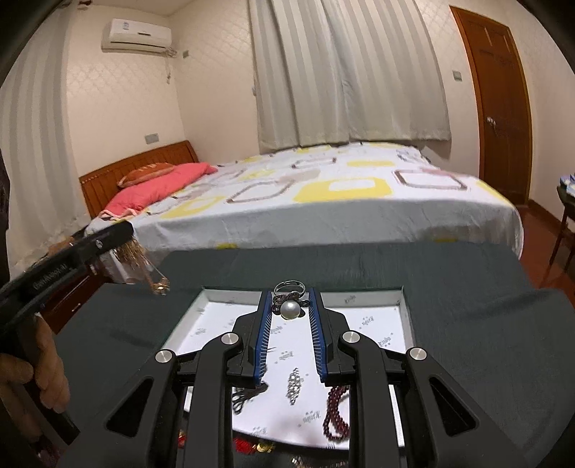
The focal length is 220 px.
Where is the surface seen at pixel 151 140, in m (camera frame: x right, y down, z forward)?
(-1.300, -0.940, 1.600)

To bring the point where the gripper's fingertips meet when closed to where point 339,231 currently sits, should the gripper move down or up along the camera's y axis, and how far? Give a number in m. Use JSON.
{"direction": "up", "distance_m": 0.061}

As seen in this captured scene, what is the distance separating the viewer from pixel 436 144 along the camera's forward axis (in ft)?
4.68

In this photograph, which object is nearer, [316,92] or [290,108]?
[316,92]

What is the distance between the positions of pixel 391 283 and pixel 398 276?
0.02 m

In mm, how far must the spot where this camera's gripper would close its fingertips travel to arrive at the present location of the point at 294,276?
294

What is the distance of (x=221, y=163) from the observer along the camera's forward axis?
2071 mm

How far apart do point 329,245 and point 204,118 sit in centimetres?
209.7

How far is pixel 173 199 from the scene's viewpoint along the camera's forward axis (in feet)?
3.39

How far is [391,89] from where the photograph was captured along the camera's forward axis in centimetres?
127.2

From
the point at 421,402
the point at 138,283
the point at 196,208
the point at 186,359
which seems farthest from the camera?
the point at 196,208

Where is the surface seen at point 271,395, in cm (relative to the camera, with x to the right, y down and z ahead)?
(-2.1, 17.3, 20.3)

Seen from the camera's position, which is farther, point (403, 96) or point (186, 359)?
point (403, 96)

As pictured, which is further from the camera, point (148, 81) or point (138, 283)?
point (148, 81)

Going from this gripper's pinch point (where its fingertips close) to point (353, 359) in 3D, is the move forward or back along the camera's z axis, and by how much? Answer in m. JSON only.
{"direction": "back", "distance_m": 0.060}

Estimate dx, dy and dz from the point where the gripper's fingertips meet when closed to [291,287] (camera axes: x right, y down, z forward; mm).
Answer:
(-1, -9, 4)

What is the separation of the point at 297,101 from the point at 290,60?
1.251ft

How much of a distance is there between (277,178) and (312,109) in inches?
42.25

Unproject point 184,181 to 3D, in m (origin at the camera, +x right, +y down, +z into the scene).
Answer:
(-0.729, -0.411, 1.345)

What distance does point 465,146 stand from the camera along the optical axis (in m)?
1.34

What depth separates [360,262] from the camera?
0.42 metres

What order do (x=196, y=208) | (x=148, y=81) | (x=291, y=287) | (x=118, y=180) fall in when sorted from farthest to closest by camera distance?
(x=148, y=81), (x=118, y=180), (x=196, y=208), (x=291, y=287)

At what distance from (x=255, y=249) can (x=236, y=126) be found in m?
1.76

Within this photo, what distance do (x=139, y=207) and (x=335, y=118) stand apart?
151.4 centimetres

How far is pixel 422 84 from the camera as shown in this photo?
1.17 metres

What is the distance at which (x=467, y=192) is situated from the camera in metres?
0.43

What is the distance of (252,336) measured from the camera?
0.08 m
